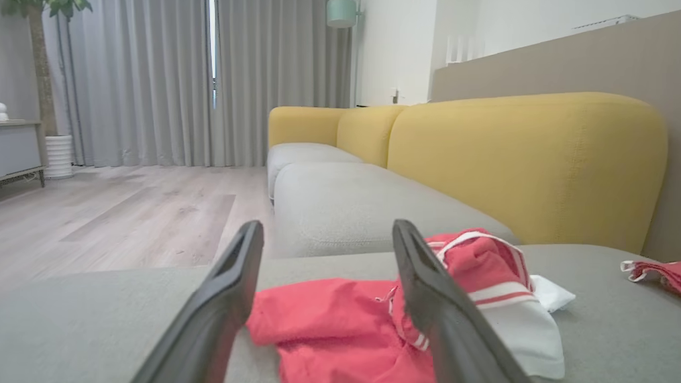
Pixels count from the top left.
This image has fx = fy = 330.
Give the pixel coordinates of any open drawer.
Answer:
No open drawer in view.
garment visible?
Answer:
Yes.
